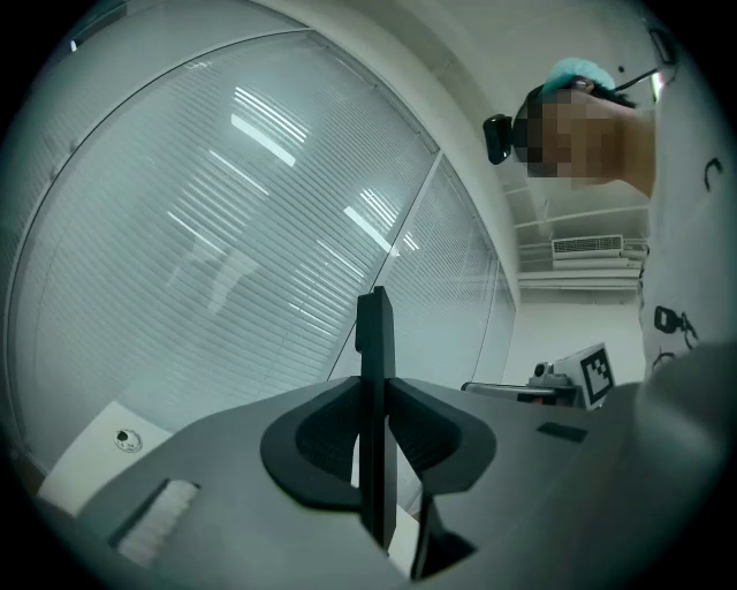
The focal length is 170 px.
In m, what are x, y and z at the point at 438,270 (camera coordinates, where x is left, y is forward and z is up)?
(-0.331, 0.808, 0.118)

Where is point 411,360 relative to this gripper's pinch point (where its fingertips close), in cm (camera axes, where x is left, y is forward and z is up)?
(-16.9, 59.1, -22.6)

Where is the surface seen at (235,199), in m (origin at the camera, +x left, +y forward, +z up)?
(0.332, 0.334, 0.234)

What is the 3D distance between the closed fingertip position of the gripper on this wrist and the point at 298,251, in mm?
426

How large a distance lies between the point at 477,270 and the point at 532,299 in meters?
1.79

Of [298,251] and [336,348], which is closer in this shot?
[298,251]

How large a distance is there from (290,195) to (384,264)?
35.3 centimetres

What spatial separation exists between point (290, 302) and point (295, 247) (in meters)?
0.15

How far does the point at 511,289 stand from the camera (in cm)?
166.0

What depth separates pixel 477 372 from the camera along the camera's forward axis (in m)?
1.11

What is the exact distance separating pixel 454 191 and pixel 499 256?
830mm

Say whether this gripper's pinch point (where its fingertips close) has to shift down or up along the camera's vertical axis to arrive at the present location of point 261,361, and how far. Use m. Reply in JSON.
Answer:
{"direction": "down", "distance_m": 0.120}

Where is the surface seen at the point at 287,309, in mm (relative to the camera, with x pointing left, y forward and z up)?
(219, 433, -40)

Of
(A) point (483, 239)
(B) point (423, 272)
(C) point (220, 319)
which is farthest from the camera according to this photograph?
(A) point (483, 239)

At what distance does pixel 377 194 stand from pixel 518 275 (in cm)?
233.4

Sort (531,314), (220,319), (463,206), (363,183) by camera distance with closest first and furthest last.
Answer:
(220,319), (363,183), (463,206), (531,314)

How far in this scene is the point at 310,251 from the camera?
0.47 metres

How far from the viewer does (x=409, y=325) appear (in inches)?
27.13

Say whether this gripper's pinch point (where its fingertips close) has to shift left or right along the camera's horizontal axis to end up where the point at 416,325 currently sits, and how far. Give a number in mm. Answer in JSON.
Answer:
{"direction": "right", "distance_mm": 187}

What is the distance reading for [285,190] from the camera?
40.8cm

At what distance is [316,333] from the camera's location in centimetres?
48.3

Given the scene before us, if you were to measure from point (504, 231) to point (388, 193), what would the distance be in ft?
5.51

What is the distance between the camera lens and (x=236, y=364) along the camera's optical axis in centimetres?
35.3

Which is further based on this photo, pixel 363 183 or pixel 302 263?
pixel 363 183

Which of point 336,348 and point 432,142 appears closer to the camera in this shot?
point 336,348

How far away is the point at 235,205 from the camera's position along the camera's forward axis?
13.25 inches

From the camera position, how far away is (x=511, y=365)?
1672mm
